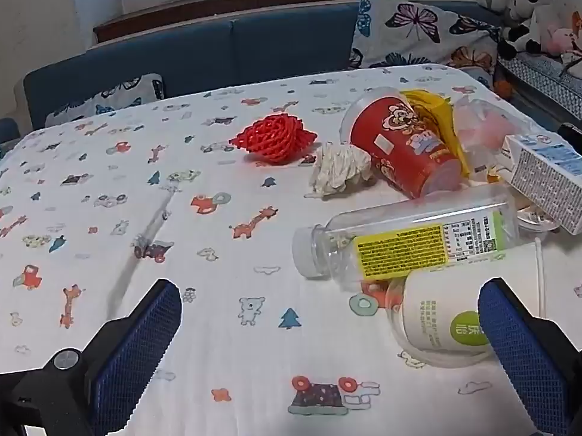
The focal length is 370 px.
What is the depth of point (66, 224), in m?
0.37
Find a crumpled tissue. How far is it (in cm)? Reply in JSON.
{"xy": [340, 166], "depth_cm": 35.2}
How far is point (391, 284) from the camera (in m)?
0.25
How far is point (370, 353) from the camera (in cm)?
22.6
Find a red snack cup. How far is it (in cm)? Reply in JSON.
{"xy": [404, 145], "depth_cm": 34.0}
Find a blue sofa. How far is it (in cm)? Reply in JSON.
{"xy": [231, 55], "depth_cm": 135.1}
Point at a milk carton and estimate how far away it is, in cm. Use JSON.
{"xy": [561, 180], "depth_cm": 25.4}
